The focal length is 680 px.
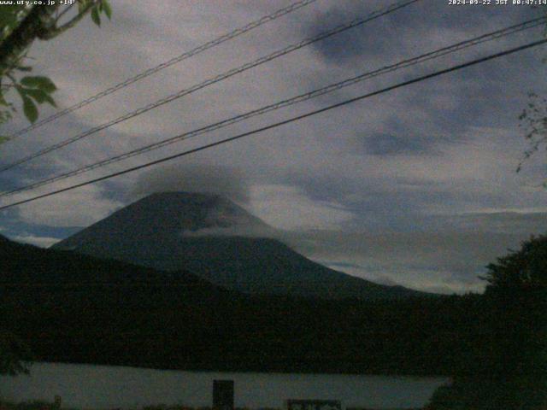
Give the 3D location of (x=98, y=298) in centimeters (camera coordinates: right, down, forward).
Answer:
(-600, 321, 2342)

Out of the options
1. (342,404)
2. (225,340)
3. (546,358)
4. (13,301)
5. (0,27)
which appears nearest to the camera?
(0,27)

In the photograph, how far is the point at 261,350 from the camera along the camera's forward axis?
63.8 feet

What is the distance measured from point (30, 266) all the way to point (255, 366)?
11517 mm

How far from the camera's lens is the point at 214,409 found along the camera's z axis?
736 inches

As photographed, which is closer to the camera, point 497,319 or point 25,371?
point 497,319

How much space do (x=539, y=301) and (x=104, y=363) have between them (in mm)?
12846

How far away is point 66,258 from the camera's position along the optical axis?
2612cm

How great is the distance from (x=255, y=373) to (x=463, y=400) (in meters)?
6.15

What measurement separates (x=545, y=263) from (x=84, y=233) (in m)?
49.1

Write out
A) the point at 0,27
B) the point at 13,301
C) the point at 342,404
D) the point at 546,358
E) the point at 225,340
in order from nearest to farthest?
1. the point at 0,27
2. the point at 546,358
3. the point at 342,404
4. the point at 225,340
5. the point at 13,301

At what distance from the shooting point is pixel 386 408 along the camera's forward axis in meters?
17.5

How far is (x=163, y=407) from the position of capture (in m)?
19.3

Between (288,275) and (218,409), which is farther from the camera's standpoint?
(288,275)

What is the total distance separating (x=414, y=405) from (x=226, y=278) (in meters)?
14.6

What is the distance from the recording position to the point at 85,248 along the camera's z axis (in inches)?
1986

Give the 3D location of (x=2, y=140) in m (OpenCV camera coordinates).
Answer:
(-1.84, -0.44, 4.62)

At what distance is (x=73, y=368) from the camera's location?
2112cm

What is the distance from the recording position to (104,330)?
22.0 meters

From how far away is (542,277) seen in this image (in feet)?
47.3

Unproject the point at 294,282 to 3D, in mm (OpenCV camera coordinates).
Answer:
(898, 3316, 29250)

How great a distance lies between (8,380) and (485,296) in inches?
607
